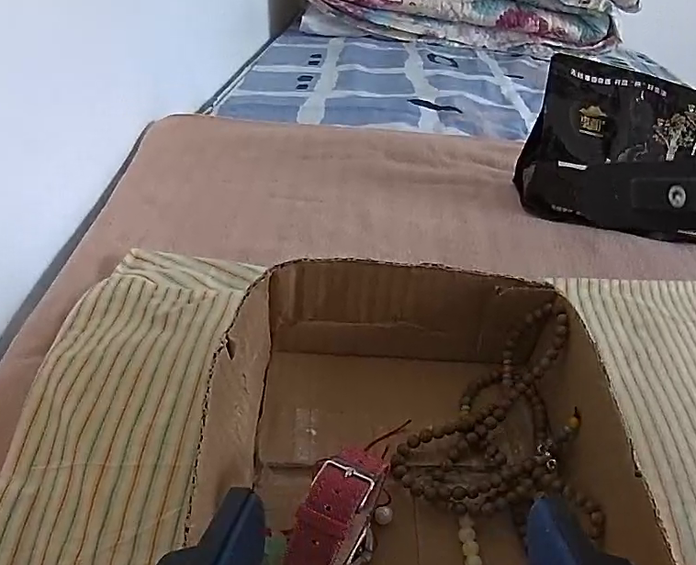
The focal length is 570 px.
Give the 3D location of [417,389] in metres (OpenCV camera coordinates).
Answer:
(0.038, 0.059, 0.307)

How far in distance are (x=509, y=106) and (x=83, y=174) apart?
0.598m

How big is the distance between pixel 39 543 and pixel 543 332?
29.0 cm

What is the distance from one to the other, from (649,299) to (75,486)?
1.359ft

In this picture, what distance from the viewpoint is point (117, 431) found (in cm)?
27.6

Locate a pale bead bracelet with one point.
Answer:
[488, 560]

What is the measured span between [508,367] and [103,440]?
0.227m

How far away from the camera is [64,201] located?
16.98 inches

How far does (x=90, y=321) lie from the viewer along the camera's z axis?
1.132 feet

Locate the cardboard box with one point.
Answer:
[244,403]

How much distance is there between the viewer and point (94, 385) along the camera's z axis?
0.299 metres

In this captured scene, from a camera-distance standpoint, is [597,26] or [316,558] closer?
[316,558]

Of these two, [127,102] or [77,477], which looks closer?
[77,477]

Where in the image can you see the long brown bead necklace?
(497, 439)

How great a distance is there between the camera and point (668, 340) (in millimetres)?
361

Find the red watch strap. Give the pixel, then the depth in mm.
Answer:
[336, 519], 187 mm

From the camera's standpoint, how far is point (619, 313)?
0.386 meters

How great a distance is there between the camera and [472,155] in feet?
1.941

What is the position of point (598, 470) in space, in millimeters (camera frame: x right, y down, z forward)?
(115, 84, 231)

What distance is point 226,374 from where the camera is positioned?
24.5cm

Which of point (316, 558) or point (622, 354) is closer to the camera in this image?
point (316, 558)
